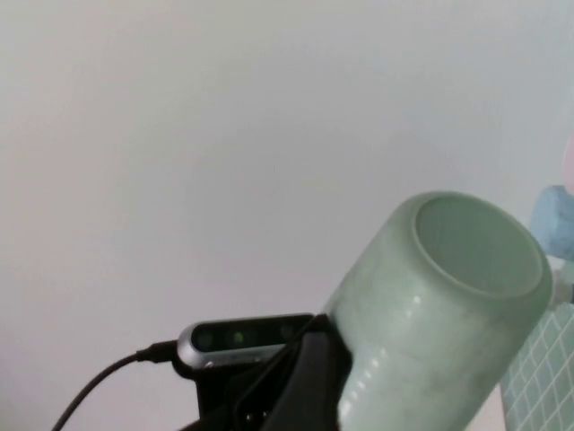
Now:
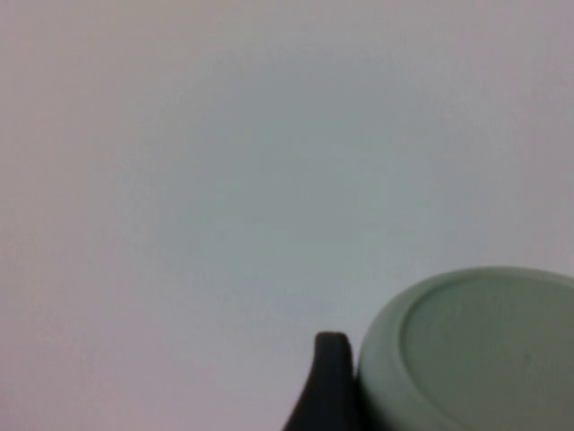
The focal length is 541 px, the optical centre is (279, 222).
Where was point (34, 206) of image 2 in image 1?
out of view
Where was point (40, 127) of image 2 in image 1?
out of view
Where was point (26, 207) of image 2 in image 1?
out of view
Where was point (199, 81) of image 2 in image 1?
out of view
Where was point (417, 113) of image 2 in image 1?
out of view
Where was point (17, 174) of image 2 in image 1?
out of view
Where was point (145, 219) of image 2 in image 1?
out of view
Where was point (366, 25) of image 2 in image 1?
out of view
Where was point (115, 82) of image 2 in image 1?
out of view
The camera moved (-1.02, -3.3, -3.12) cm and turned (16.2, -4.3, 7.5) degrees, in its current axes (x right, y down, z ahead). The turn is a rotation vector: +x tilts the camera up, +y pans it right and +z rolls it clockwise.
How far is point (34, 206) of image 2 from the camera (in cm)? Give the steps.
In image 1: out of view, so can't triangulate
Depth ≈ 44.4 cm
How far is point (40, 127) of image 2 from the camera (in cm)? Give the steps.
In image 1: out of view, so can't triangulate
Depth ≈ 43.4 cm
